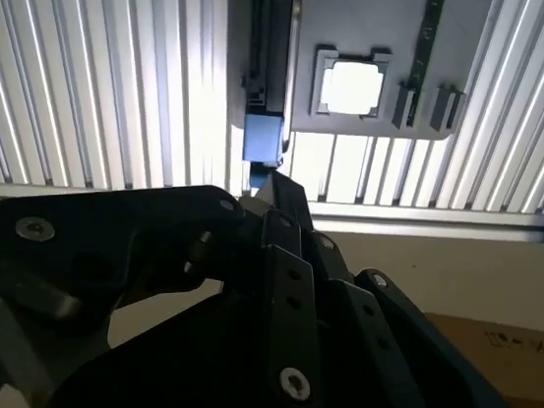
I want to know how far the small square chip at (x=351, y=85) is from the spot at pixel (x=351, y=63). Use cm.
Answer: ~1.8 centimeters
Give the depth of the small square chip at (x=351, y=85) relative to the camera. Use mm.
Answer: Looks like 330 millimeters.
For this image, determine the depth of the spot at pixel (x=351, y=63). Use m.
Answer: I'd estimate 0.321 meters.
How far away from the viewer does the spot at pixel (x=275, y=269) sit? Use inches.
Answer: The spot at pixel (x=275, y=269) sits about 3.5 inches away.
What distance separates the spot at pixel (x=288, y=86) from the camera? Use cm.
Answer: The spot at pixel (x=288, y=86) sits about 20.0 centimeters away.
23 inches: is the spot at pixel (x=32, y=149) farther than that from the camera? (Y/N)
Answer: N
